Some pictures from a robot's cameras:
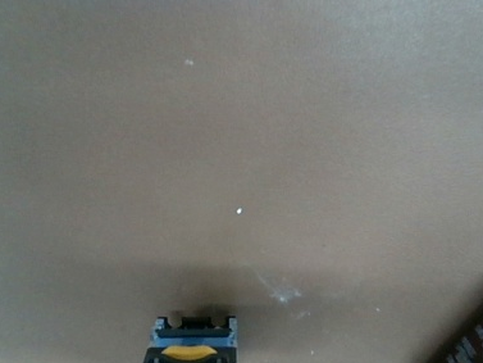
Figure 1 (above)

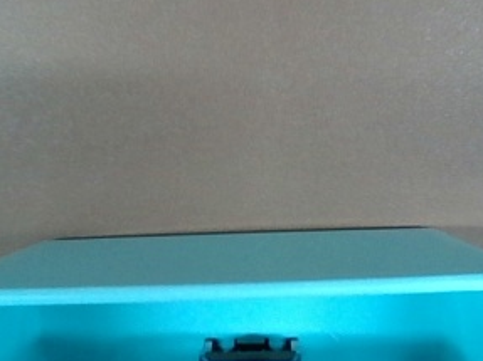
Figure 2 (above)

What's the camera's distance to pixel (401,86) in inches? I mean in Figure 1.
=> 6.1 in
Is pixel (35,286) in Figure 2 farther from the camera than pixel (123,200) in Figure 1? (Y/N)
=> N
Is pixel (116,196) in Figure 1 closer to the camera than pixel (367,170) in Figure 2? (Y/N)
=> Y
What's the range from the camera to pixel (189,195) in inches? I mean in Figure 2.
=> 7.8 in
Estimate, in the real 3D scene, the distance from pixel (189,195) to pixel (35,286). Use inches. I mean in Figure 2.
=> 2.8 in
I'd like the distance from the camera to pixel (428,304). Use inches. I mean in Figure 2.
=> 7.8 in
